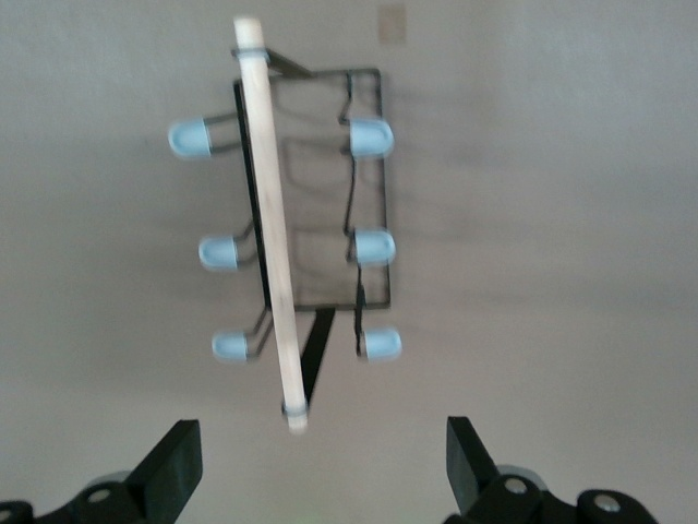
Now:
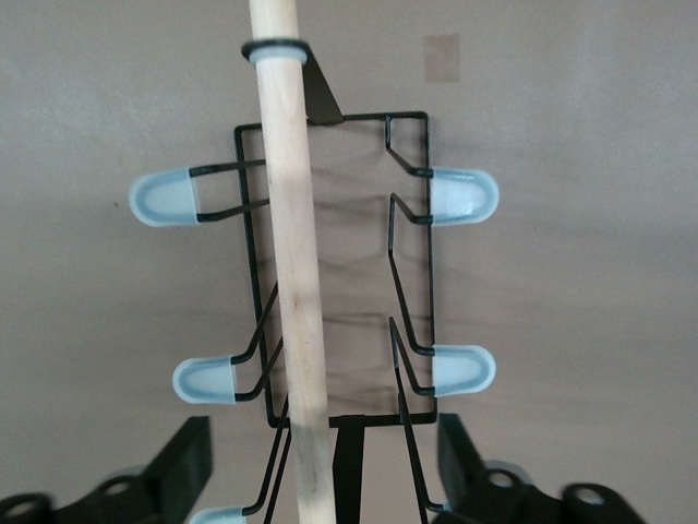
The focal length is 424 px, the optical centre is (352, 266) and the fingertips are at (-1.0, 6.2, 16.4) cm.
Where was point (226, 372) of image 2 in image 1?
[230, 246]
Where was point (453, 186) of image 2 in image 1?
[365, 130]
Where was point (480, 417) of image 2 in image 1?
[424, 305]
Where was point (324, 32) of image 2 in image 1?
[299, 1]
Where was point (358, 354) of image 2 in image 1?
[331, 257]
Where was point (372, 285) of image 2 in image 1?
[340, 204]
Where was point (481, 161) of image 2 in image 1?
[423, 107]
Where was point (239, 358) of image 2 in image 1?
[238, 238]
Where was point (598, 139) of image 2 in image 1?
[513, 90]
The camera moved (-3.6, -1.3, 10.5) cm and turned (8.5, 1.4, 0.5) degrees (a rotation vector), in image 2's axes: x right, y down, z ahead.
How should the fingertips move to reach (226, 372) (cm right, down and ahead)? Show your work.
In image 1: (230, 246)
Lens distortion: small
Corrected for the turn = (230, 246) rotated by (-8.5, -1.4, -0.5) degrees = (218, 310)
Parallax in y = 310 − 372 = -62 px
Pixels from centre = 310 − 266 = 44 px
Depth = (focal length × move down − pixels from centre × move ahead) ÷ parallax = (424 × (-1.3) − 44 × 10.5) ÷ (-62) = (-551.2 − 462) ÷ (-62) = -1013.2 ÷ (-62) = 16.3 cm
Right of the camera = (x − centre x) × depth ÷ focal length = (226 − 352) × 16.3 ÷ 424 = -4.8 cm
Down from the camera = (y − centre y) × depth ÷ focal length = (372 − 266) × 16.3 ÷ 424 = 4.1 cm
Offset = (right, down, depth) − fingertips = (-4.8, 4.1, 16.3) − (-1.0, 6.2, 16.4) = (-3.8, -2.1, -0.1) cm
If I closed now, would that point be between the fingertips? no
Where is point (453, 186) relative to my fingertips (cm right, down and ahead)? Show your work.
In image 1: (365, 130)
Lens distortion: small
Corrected for the turn = (365, 130) rotated by (-8.5, -1.4, -0.5) degrees = (353, 197)
Parallax in x = 353 − 453 = -100 px
Pixels from centre = 353 − 352 = 1 px
Depth = (focal length × move right − pixels from centre × move ahead) ÷ parallax = (424 × (-3.6) − 1 × 10.5) ÷ (-100) = (-1526.4 − 10.5) ÷ (-100) = -1536.9 ÷ (-100) = 15.4 cm
Right of the camera = (x − centre x) × depth ÷ focal length = (453 − 352) × 15.4 ÷ 424 = 3.7 cm
Down from the camera = (y − centre y) × depth ÷ focal length = (186 − 266) × 15.4 ÷ 424 = -2.9 cm
Offset = (right, down, depth) − fingertips = (3.7, -2.9, 15.4) − (-1.0, 6.2, 16.4) = (4.7, -9.1, -1.0) cm
If I closed now, would that point be between the fingertips? no
